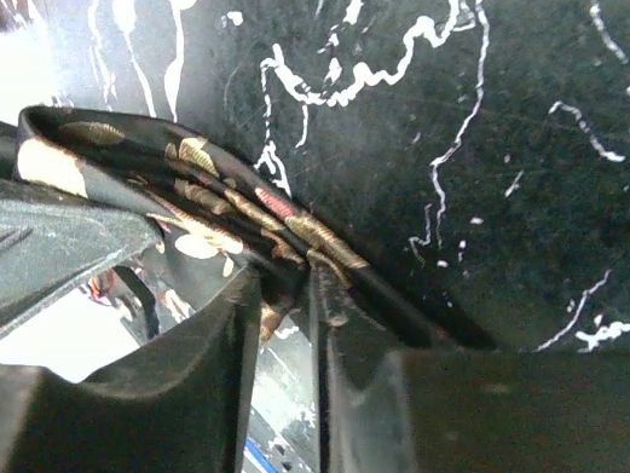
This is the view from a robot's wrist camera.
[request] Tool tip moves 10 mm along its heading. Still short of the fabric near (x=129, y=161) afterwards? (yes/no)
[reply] yes
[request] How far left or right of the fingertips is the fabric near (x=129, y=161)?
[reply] For the fabric near (x=129, y=161): 0.047 m to the left.
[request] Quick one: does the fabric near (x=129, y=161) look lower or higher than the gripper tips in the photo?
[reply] The fabric near (x=129, y=161) is higher in the photo.
